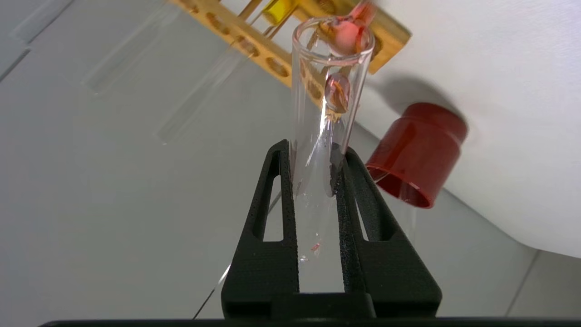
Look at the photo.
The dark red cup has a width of 75mm.
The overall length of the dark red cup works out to 113mm.
